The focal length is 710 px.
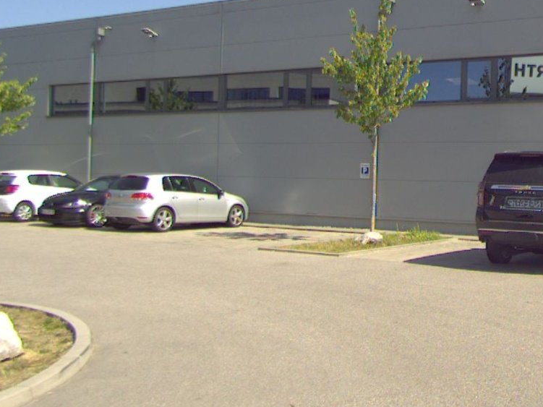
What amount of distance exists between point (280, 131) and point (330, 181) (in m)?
2.31

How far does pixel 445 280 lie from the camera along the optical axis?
9.74 m

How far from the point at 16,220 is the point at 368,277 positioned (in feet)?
45.4

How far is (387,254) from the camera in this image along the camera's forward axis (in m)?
12.8

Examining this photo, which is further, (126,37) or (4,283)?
(126,37)

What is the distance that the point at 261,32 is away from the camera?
22.4 metres

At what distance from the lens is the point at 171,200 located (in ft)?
64.3

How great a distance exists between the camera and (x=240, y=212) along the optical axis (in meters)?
21.5

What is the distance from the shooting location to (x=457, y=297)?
8295 millimetres

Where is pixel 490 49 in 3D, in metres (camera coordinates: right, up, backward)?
(5.53, 3.81, -17.45)

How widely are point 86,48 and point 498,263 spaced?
1994 cm

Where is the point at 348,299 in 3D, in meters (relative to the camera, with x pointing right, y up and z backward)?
(0.91, -1.08, -8.40)

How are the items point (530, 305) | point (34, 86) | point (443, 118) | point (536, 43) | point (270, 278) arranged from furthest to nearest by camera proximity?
point (34, 86), point (443, 118), point (536, 43), point (270, 278), point (530, 305)

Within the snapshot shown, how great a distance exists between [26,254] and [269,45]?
11.1m

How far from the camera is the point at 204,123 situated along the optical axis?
940 inches

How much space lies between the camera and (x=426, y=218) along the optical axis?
18.8 m

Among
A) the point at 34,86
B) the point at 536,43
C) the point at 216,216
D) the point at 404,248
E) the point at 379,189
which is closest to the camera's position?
the point at 404,248

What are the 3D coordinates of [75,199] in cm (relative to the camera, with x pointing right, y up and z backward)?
(-503, 13, -2088)

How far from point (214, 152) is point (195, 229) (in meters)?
5.55

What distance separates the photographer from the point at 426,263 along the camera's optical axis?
11503 millimetres

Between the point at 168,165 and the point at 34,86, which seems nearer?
the point at 168,165

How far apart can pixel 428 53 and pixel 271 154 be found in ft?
19.5

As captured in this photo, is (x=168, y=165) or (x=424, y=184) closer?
(x=424, y=184)
